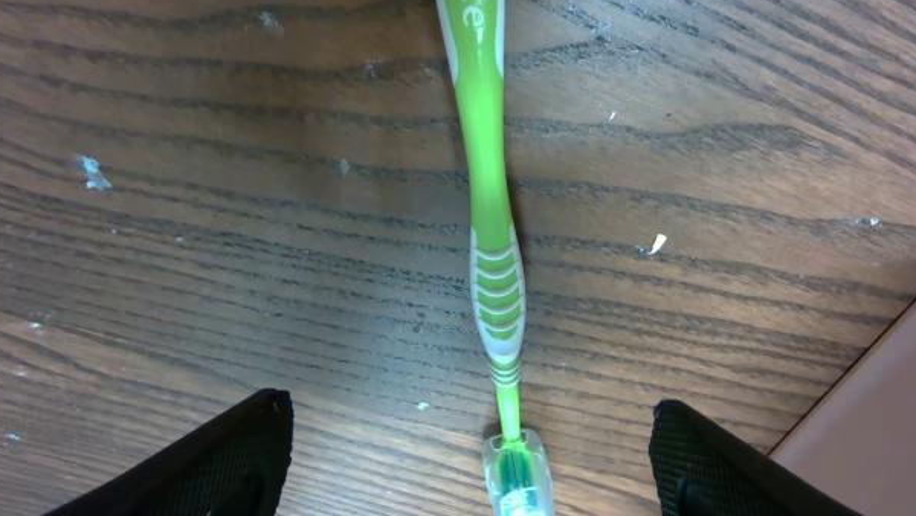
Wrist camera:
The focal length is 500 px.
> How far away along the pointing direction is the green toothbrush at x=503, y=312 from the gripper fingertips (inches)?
about 1.5 inches
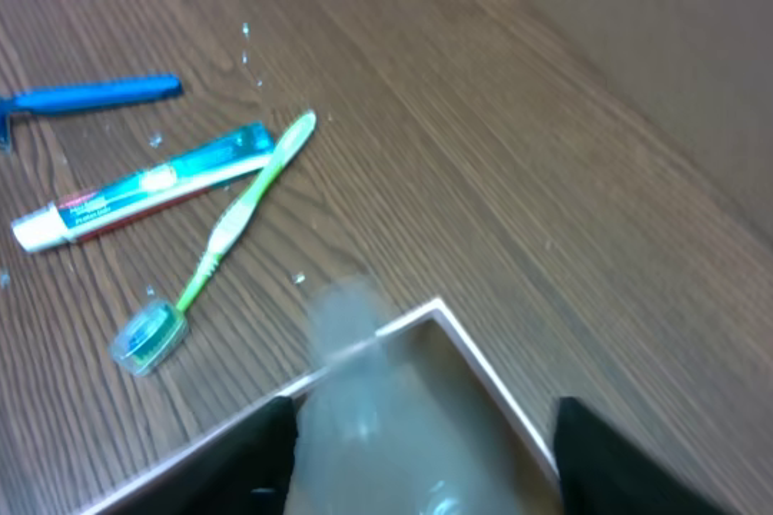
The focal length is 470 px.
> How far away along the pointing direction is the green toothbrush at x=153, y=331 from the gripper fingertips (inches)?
about 4.8 inches
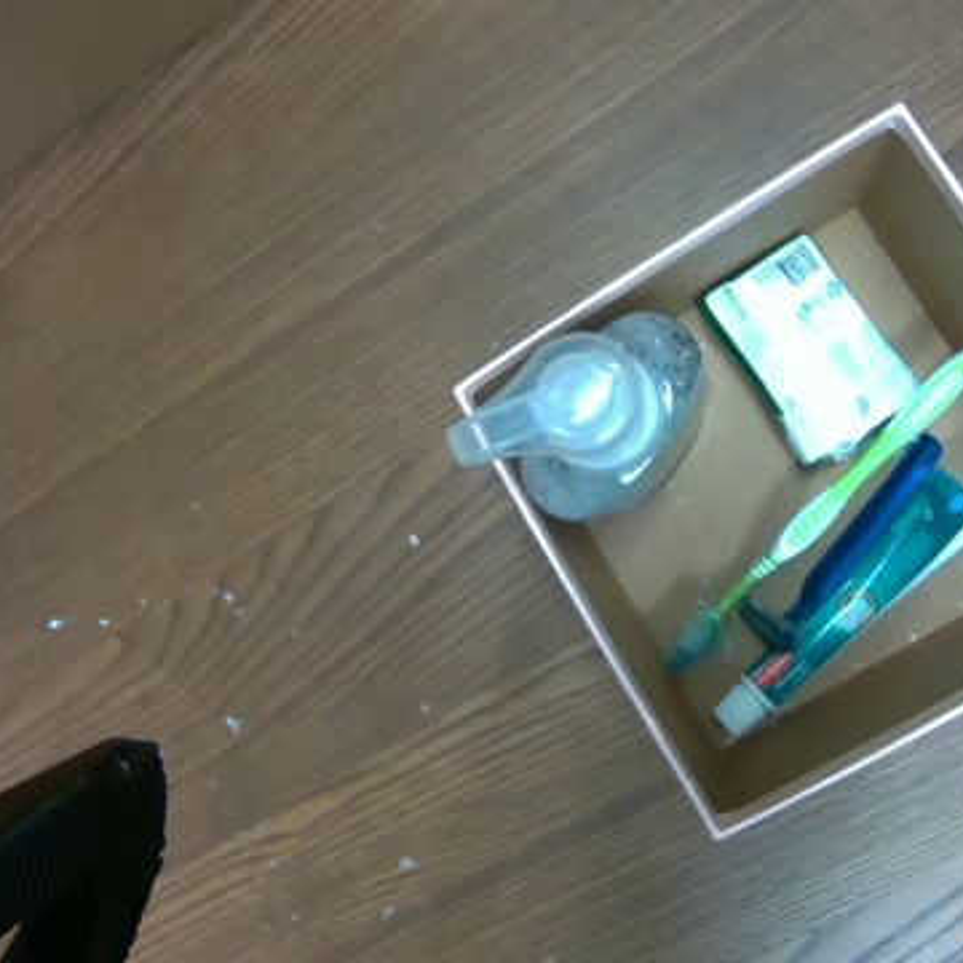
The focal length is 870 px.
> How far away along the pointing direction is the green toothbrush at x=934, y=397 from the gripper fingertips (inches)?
about 10.4 inches
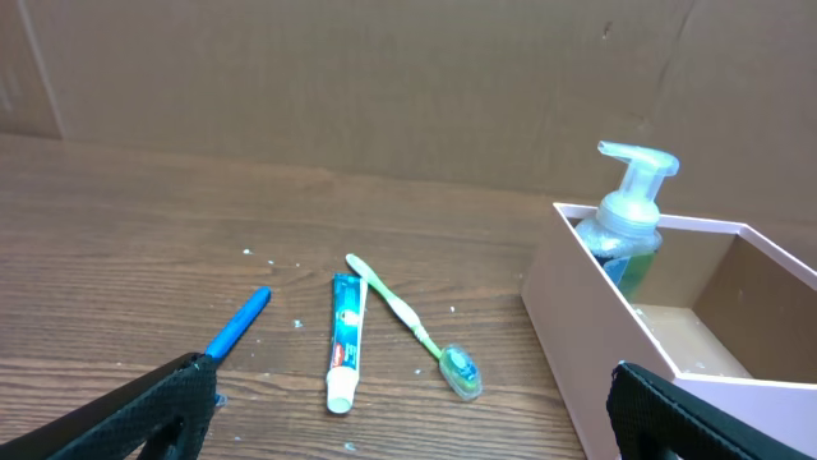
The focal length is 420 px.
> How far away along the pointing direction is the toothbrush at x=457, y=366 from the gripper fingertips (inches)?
about 6.1 inches
